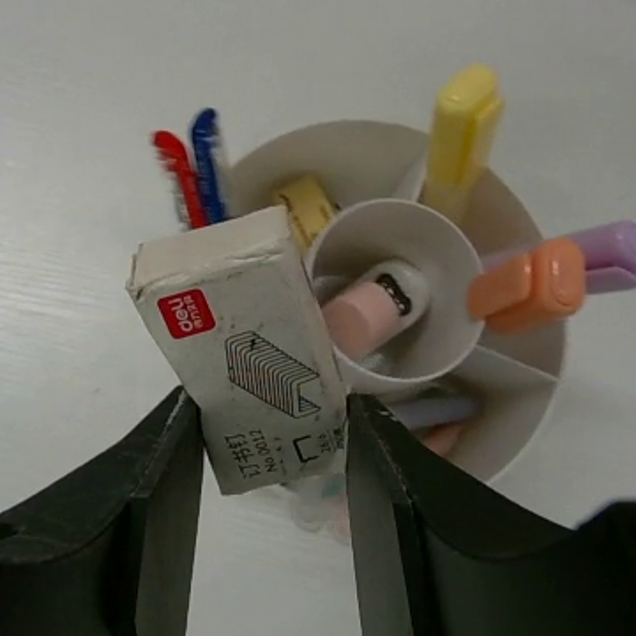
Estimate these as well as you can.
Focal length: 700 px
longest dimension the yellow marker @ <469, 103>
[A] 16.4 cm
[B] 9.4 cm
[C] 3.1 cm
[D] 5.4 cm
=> D
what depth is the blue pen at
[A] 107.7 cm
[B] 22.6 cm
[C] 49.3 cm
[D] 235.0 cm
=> B
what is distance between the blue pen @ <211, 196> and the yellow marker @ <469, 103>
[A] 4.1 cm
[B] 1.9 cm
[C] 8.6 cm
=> C
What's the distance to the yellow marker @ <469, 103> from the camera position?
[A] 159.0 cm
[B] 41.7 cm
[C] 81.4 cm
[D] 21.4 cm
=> D
